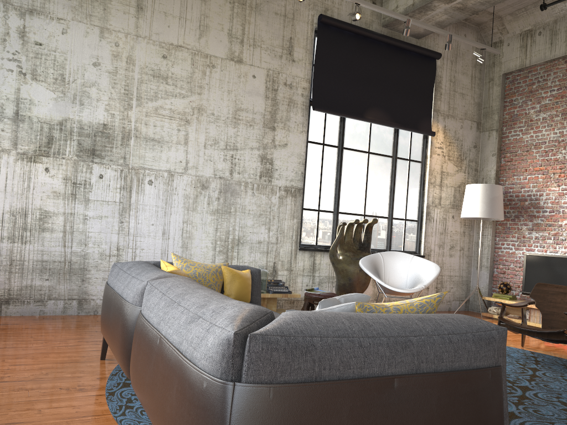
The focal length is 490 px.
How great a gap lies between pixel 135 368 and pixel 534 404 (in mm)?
2967

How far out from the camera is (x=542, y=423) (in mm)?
3274

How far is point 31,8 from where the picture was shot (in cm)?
563

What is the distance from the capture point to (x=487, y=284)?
347 inches

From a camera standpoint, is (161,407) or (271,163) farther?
(271,163)

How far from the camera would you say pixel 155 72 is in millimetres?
6306

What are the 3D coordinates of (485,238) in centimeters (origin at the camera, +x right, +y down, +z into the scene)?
(368, 19, 893)

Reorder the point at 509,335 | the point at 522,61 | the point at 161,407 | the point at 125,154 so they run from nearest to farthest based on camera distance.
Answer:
the point at 161,407 < the point at 125,154 < the point at 509,335 < the point at 522,61

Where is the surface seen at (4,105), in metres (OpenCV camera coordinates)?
(-3.14, -1.38, 5.52)

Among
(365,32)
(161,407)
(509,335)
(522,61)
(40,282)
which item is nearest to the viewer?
(161,407)

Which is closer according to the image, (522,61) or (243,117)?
(243,117)

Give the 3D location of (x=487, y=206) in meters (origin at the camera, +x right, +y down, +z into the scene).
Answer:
(3.36, -0.36, 8.08)

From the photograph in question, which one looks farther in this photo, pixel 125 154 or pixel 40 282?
pixel 125 154

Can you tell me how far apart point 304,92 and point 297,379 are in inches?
249

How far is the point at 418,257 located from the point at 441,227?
2.32m

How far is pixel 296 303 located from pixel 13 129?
4.35 m

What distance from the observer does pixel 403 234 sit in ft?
27.8

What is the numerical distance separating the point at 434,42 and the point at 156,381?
825cm

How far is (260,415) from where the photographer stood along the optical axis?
1.51 meters

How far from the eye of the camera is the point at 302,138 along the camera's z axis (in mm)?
7359

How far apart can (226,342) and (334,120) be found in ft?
21.6

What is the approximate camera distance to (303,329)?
1.67 metres

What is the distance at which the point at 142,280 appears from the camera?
2979 millimetres
